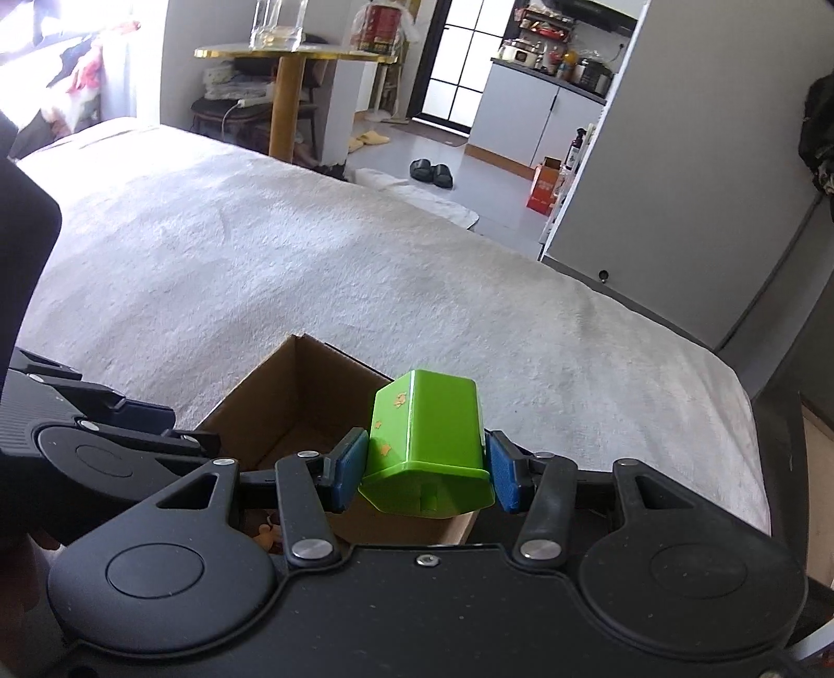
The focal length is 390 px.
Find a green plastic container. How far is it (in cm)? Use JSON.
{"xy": [428, 418], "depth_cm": 13.0}
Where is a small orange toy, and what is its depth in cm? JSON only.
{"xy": [266, 532], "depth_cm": 20.4}
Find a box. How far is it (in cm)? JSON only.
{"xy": [313, 386], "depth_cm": 26.3}
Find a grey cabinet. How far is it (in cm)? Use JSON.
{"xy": [678, 183], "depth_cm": 109.7}
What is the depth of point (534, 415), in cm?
38.3
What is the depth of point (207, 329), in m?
0.346
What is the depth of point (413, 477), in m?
0.118
